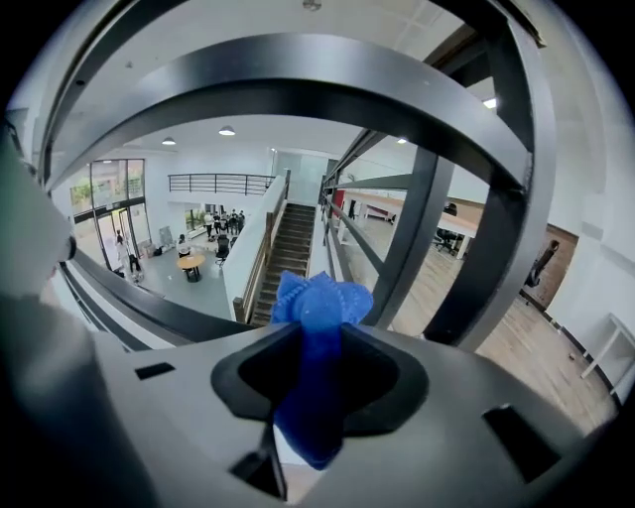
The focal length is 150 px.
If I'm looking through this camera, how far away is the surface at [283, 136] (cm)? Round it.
~456 centimeters

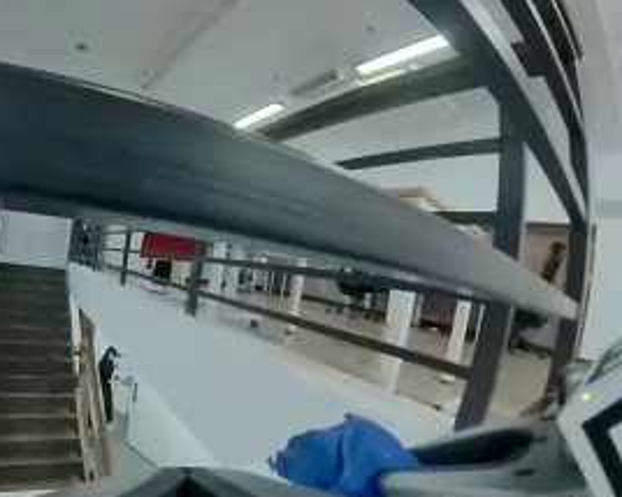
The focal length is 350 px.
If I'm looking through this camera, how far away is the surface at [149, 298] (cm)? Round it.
~206 centimeters

